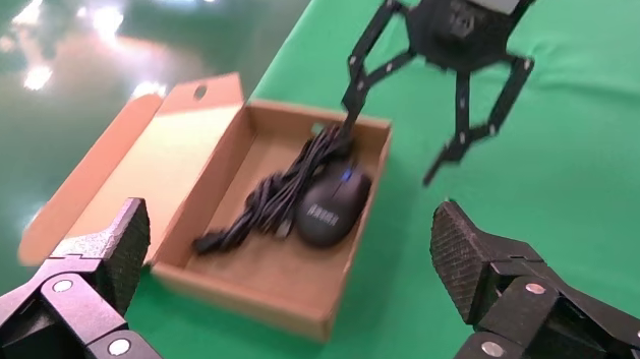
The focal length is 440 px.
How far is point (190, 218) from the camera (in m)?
0.49
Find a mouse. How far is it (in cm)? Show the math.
Pixel: (333, 202)
Edge pixels: (307, 244), (357, 167)
Size in pixels = √((357 − 307)² + (244 − 167)²) = 92 px
True size ≈ 10.5 cm
Distance = focal length × true size ÷ size in pixels = 440 × 10.5 ÷ 92 = 50.2 cm
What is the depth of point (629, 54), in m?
0.57
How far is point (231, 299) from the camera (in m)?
0.43
